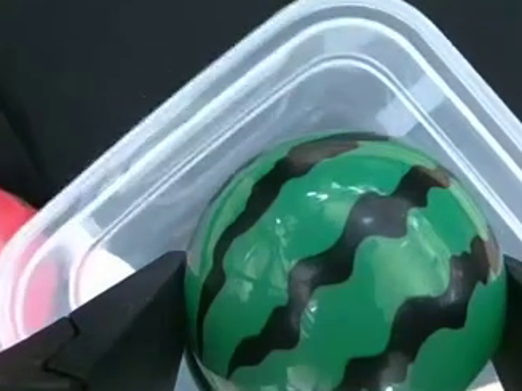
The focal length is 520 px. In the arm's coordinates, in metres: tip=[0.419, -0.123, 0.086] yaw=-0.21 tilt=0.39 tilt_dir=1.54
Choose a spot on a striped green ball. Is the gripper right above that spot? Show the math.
Striped green ball: pixel (344, 276)
Spot straight below the gripper: (343, 272)
Offset right in the image ~ -0.001 m
Offset up in the image ~ 0.003 m
Image right, in the arm's axes = (cos(yaw), sin(yaw)) = (cos(-0.21), sin(-0.21)) = (0.978, -0.208)
Image up, in the arm's axes = (-sin(yaw), cos(yaw)) = (0.208, 0.978)
Move = offset right * image right + offset up * image up = -0.001 * (0.978, -0.208) + 0.003 * (0.208, 0.978) = (0.000, 0.003) m
New position = tip + move = (0.419, -0.123) + (0.000, 0.003) = (0.419, -0.120) m
Length of the move = sqrt(0.000**2 + 0.003**2) = 0.003 m
Lined up (within 0.02 m)? 0.003 < 0.02, so yes
